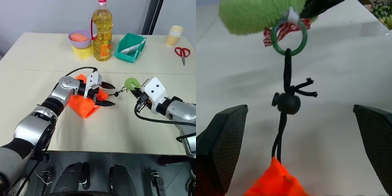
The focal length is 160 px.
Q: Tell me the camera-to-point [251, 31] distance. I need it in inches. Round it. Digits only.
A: 4
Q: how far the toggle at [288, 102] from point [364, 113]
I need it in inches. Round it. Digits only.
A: 2
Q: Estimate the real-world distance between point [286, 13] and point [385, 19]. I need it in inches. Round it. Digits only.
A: 51
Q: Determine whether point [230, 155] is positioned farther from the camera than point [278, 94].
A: No.
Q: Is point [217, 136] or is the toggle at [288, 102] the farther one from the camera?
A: toggle at [288, 102]
